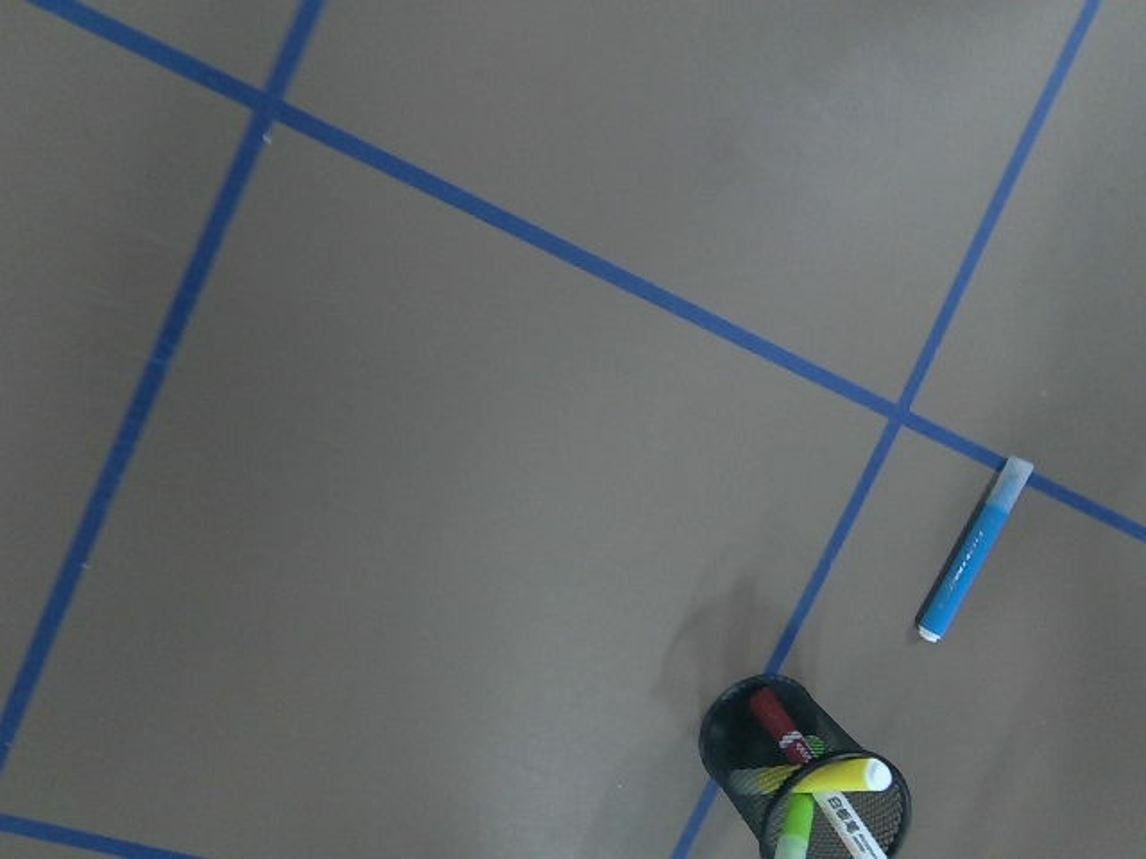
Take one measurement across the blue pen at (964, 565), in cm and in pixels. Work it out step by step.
Physical size: about 13.2 cm
Edge pixels: (925, 639), (1021, 461)
Size in pixels = sqrt((1021 - 925)^2 + (639 - 461)^2) = 202 px
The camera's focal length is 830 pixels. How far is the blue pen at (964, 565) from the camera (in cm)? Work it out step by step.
Distance = focal length * physical size / size in pixels = 830 * 13.2 / 202 = 54.2 cm
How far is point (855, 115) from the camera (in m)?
0.476
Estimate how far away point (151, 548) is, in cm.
43.0
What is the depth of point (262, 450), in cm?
43.4
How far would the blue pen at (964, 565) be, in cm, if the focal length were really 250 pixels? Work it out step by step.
Distance = focal length * physical size / size in pixels = 250 * 13.2 / 202 = 16.3 cm
